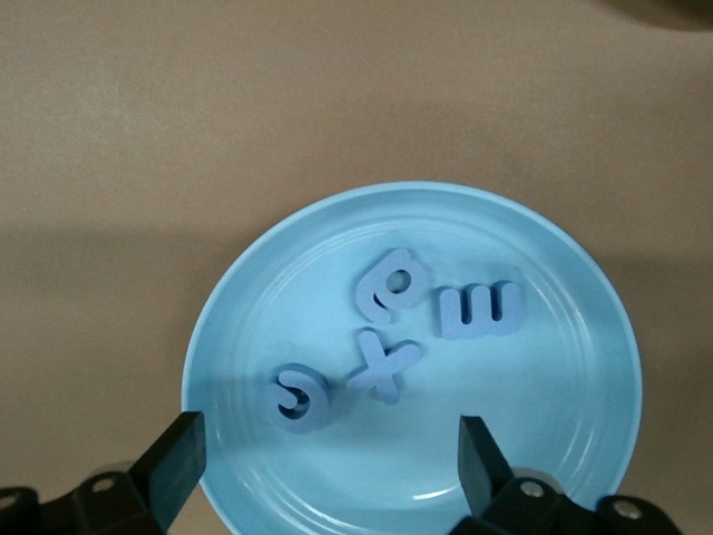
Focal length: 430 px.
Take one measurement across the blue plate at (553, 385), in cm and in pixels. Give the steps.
Physical size ~ 18.8 cm
Opposite edges: (187, 358), (638, 358)
Size in pixels = 638 - 187 = 451 px
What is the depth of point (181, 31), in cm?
18.3
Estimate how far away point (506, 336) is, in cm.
20.0
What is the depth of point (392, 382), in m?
0.20
